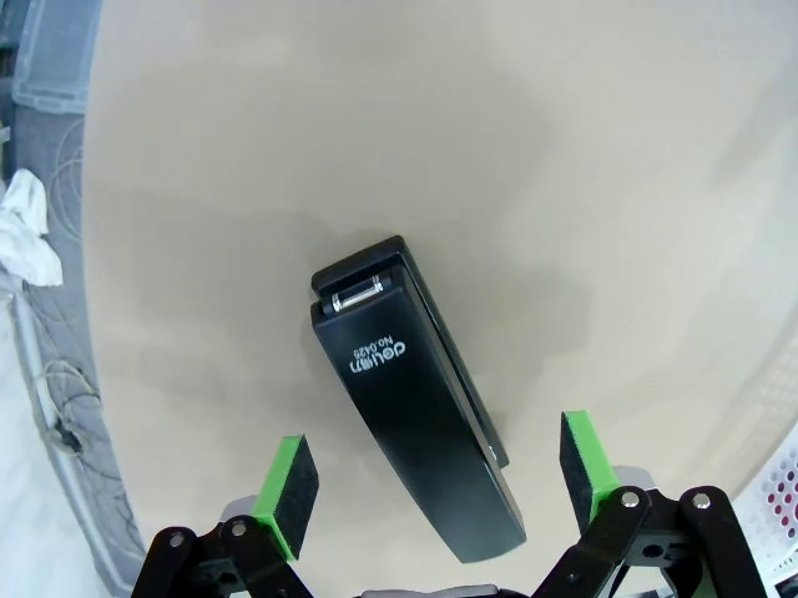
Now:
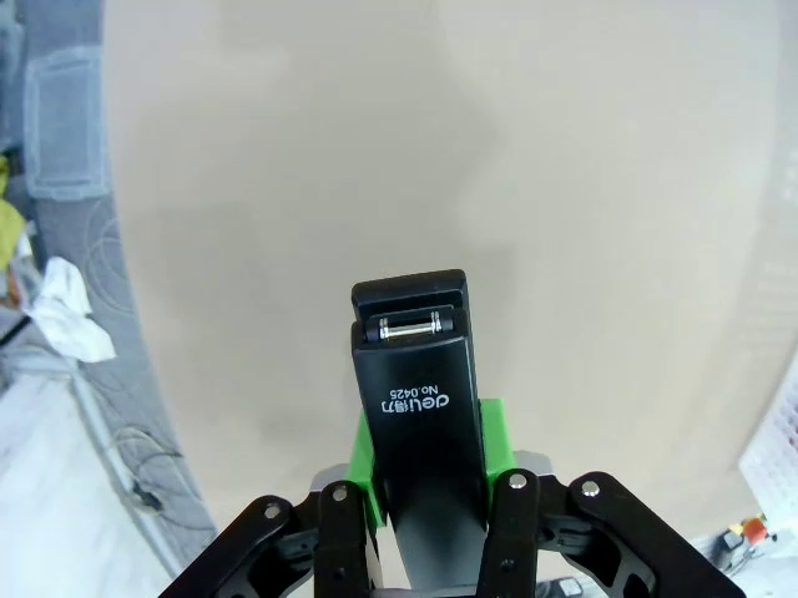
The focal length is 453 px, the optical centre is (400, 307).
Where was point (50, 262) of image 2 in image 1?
[17, 173]
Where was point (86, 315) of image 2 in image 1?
[41, 236]
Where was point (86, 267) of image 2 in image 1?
[52, 185]
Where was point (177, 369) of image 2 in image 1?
[111, 298]
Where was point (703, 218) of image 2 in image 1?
[769, 253]
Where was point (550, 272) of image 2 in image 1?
[610, 270]
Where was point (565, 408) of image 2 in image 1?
hidden
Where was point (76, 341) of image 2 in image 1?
[26, 261]
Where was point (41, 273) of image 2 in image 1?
[6, 183]
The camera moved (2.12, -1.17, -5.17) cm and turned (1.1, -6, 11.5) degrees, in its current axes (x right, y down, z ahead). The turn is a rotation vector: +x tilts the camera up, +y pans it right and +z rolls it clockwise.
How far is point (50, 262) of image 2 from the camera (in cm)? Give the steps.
In image 1: (17, 173)
Lens distortion: too large to triangulate
Depth by eye ≈ 102.2 cm
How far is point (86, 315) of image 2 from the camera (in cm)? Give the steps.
In image 1: (41, 236)
Lens distortion: too large to triangulate
Depth by eye ≈ 112.3 cm
